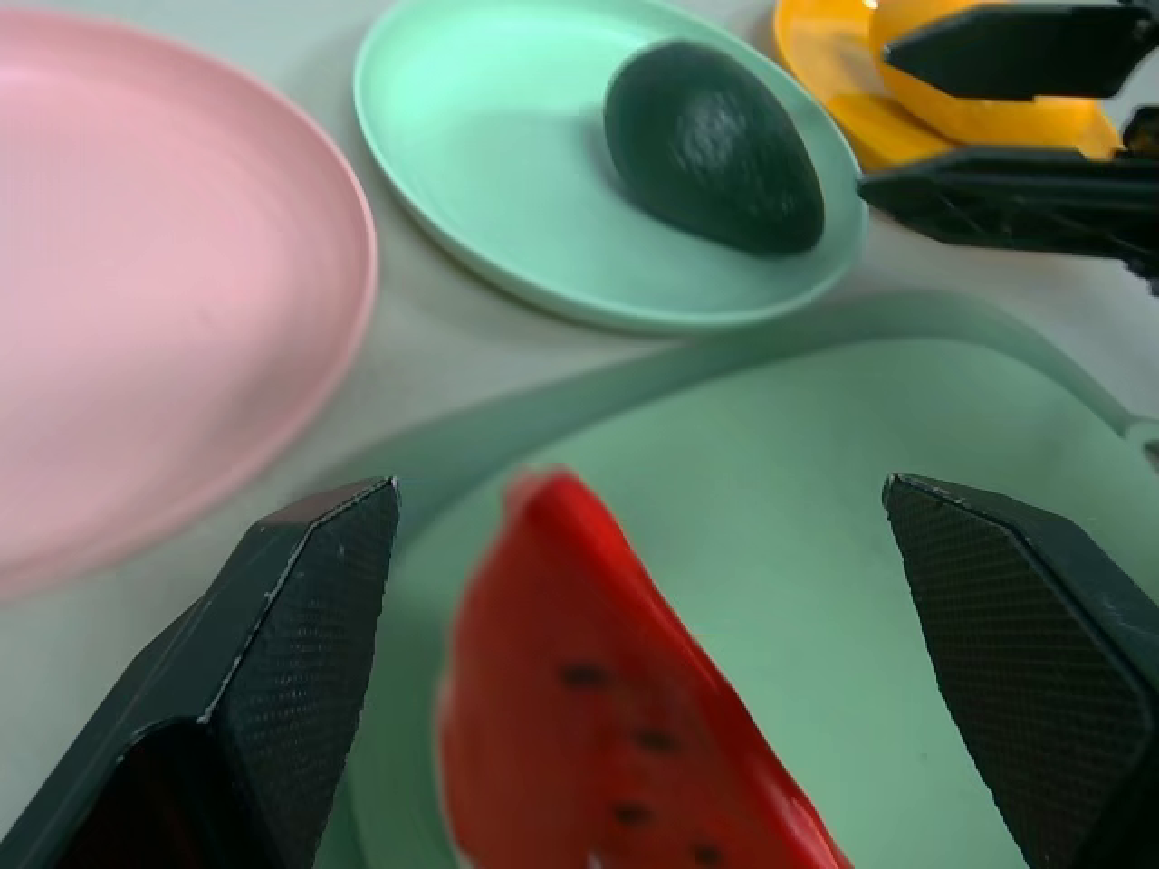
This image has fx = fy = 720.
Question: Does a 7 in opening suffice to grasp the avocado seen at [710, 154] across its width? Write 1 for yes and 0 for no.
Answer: 1

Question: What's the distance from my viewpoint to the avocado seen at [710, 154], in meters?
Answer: 0.239 m

